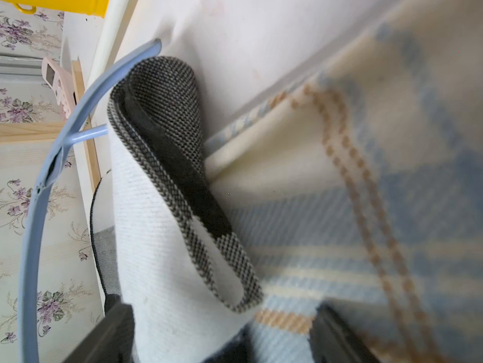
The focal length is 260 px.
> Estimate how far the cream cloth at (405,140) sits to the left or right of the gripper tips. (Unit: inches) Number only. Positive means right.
1.8
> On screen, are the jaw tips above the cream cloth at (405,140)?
no
